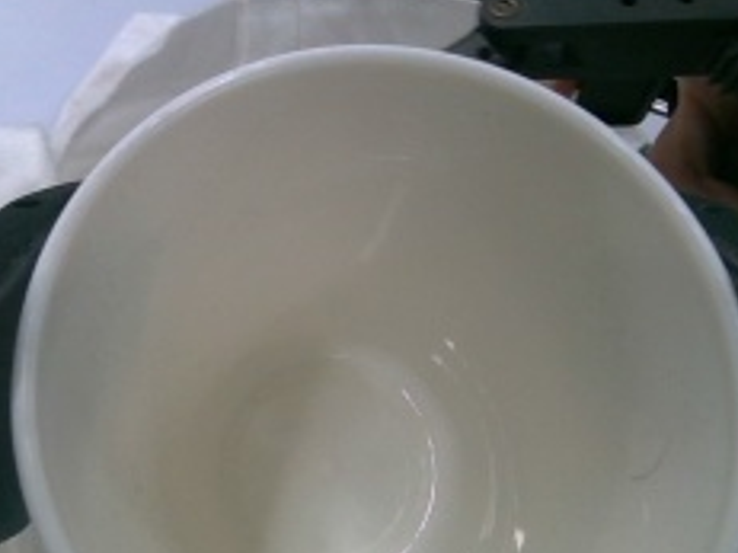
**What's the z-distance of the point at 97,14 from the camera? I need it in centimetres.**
38.1 cm

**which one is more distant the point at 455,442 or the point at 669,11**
the point at 669,11

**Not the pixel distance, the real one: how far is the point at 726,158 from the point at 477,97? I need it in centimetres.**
12.3 cm

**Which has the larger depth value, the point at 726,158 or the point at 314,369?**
the point at 726,158

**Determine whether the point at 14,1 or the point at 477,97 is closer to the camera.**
the point at 477,97

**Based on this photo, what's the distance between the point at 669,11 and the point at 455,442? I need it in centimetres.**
9.2 cm

